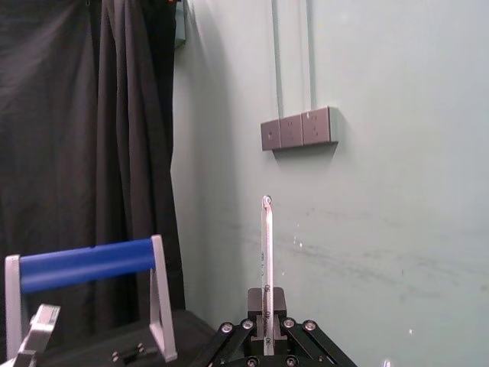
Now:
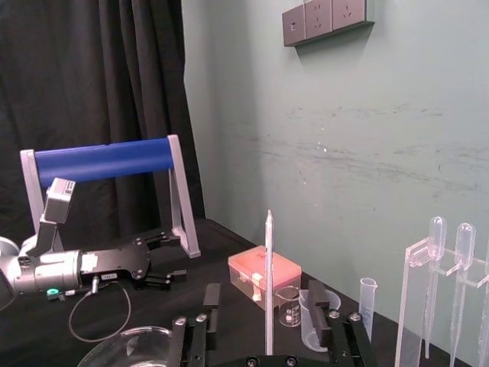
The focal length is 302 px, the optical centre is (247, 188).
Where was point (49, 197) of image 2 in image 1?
[32, 328]
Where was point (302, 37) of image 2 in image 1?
[278, 146]
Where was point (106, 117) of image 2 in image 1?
[93, 202]
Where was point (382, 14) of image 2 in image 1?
[344, 136]
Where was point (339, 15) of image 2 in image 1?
[308, 133]
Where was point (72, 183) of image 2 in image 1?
[57, 310]
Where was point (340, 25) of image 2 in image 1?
[309, 141]
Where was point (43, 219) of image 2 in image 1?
[22, 349]
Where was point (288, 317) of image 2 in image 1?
out of view
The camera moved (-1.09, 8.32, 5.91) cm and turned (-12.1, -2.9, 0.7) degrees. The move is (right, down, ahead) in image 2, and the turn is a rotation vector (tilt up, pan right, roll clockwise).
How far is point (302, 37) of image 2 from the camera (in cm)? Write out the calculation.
In image 1: (278, 146)
Lens distortion: small
With the camera's turn undone = (278, 146) rotated by (12.1, 2.9, -0.7) degrees = (295, 77)
Disparity in y = 77 - 37 = 40 px
Pixels from centre = 77 - 188 = -111 px
Depth = (focal length · move down - pixels from centre · move ahead) / disparity = (302 · 8.32 - (-111) · 5.91) / 40 = (2512.64 - (-656.01)) / 40 = 3168.65 / 40 = 79.2 cm
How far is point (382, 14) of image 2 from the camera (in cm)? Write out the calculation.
In image 1: (344, 136)
Lens distortion: small
With the camera's turn undone = (344, 136) rotated by (12.1, 2.9, -0.7) degrees = (367, 64)
Disparity in y = 64 - 14 = 50 px
Pixels from centre = 64 - 188 = -124 px
Depth = (focal length · move down - pixels from centre · move ahead) / disparity = (302 · 8.32 - (-124) · 5.91) / 50 = (2512.64 - (-732.84)) / 50 = 3245.48 / 50 = 64.9 cm
